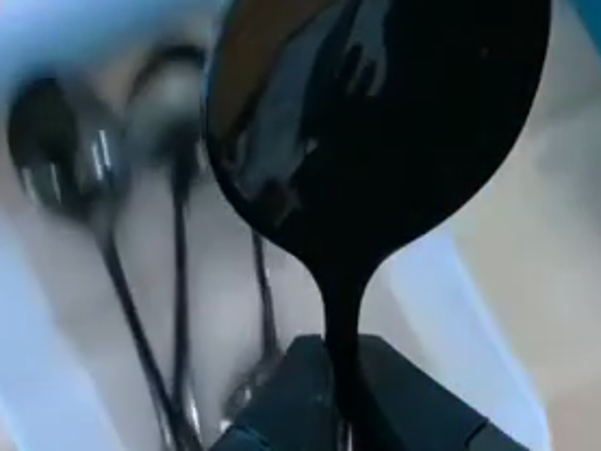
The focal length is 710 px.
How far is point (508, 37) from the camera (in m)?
0.091
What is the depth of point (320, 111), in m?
0.091
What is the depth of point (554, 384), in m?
0.247
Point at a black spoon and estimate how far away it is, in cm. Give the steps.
Pixel: (378, 61)
Edge pixels: (227, 22), (488, 177)
Size in the image = sqrt((488 - 227)^2 + (177 - 22)^2) = 304 px
Actual size: about 4.0 cm
Distance = focal length * actual size / size in the image = 710 * 4.0 / 304 = 9.3 cm
